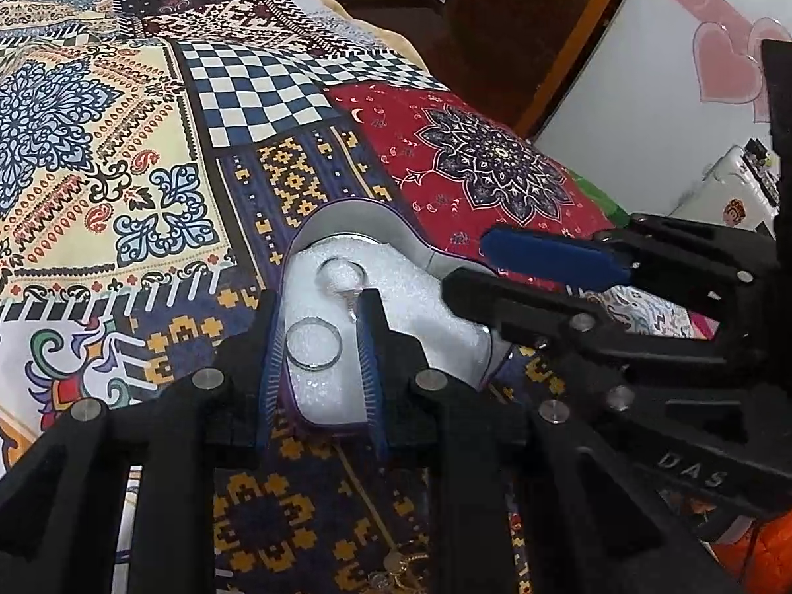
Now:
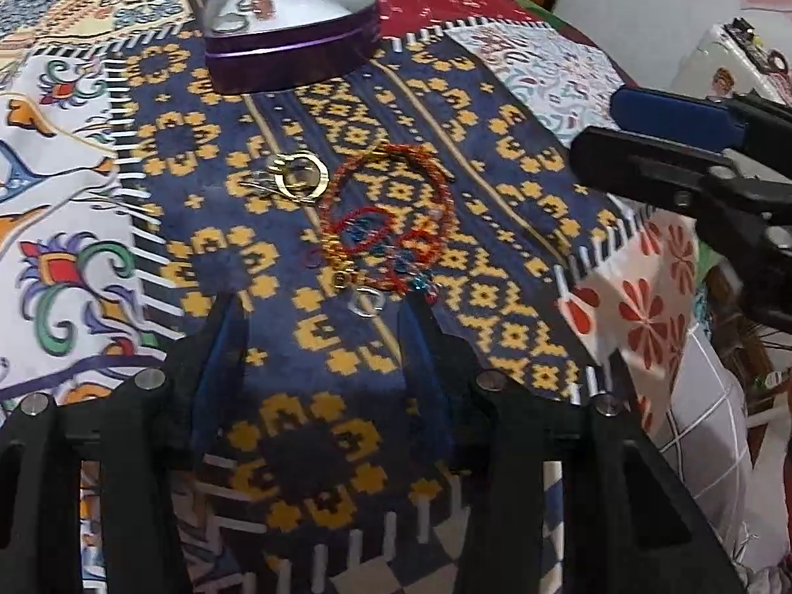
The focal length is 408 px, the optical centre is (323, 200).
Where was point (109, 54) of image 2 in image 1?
[119, 322]
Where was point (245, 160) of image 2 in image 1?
[351, 550]
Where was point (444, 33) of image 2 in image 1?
hidden
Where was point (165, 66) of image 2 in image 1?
hidden
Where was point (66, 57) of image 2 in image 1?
[56, 322]
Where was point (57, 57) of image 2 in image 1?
[42, 323]
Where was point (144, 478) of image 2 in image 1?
on the gripper
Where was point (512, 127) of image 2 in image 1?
hidden
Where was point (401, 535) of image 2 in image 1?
on the gripper
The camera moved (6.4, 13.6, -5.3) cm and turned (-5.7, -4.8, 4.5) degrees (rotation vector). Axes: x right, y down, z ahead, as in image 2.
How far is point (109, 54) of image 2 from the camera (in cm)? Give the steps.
In image 1: (119, 322)
Lens distortion: too large to triangulate
Depth ~ 22.0 cm
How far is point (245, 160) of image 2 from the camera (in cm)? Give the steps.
In image 1: (351, 550)
Lens distortion: too large to triangulate
Depth ~ 17.3 cm
